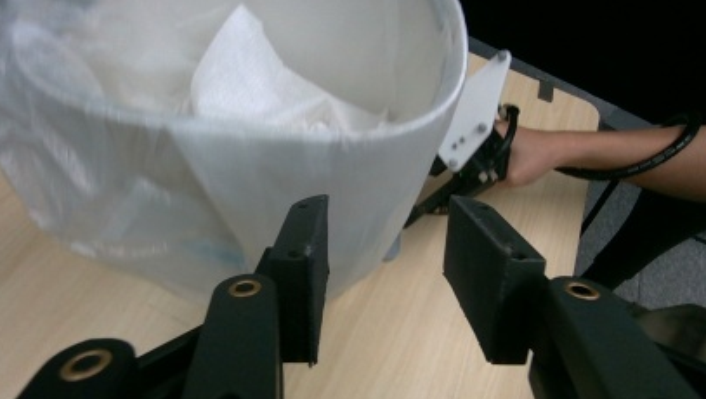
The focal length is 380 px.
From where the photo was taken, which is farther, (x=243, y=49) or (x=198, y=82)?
(x=243, y=49)

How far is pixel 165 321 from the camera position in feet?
1.082

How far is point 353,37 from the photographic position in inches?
11.26

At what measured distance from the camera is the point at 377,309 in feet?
1.178

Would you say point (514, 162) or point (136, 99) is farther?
point (514, 162)

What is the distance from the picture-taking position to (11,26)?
0.512ft

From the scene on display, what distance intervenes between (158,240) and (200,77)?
100 millimetres

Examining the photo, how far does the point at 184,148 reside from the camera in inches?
5.57

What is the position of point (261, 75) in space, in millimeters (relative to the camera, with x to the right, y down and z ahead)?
(-64, -87, 265)

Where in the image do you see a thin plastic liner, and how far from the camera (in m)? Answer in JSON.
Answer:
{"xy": [250, 177], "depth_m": 0.149}

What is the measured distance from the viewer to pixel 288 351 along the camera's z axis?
7.7 centimetres

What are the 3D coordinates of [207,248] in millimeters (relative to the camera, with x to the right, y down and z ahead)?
(-82, 28, 213)

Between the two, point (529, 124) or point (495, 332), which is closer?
point (495, 332)

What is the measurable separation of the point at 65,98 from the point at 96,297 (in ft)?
0.849

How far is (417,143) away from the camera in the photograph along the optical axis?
6.40 inches

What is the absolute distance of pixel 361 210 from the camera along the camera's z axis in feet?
0.567

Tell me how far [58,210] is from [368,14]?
0.223 m

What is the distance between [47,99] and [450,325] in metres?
0.340
